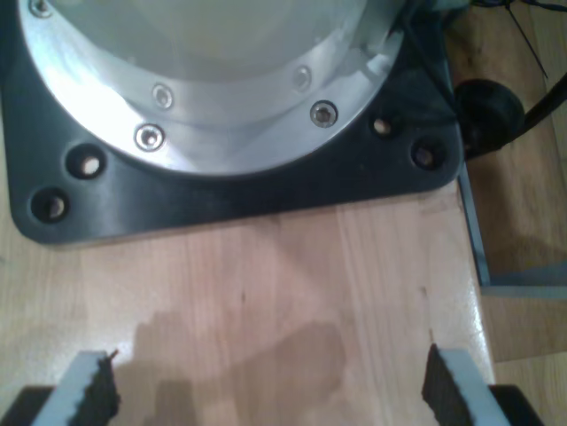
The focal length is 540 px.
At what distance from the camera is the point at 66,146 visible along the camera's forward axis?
0.173 meters

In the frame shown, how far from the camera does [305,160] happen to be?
0.164 metres

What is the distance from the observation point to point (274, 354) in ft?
0.565

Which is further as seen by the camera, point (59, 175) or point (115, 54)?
point (59, 175)

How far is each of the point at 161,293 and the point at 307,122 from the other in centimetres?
7.2

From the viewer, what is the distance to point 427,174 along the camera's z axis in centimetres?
17.7

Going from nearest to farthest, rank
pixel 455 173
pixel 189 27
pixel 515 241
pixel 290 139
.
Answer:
pixel 189 27 → pixel 290 139 → pixel 455 173 → pixel 515 241

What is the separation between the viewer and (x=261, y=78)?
4.26 inches

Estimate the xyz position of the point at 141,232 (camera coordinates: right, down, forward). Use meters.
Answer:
(-0.045, 0.005, 0.171)

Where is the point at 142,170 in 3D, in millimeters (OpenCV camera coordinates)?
(-43, -14, 164)

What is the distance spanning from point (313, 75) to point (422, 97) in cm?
7.3

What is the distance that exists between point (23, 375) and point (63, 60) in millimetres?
97

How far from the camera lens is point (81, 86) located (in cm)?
16.3

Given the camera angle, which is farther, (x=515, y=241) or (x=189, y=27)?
(x=515, y=241)

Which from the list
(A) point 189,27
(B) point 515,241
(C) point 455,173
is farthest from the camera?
(B) point 515,241

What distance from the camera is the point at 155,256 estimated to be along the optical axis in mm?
175

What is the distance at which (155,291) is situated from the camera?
0.174 meters

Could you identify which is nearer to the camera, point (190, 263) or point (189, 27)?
point (189, 27)

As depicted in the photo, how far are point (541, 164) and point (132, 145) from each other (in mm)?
969

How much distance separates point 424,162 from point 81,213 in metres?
0.112

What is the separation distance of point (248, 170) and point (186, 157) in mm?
19

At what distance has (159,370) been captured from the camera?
0.171m

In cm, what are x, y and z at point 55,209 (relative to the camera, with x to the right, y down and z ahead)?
(-7.3, -0.2, 17.4)
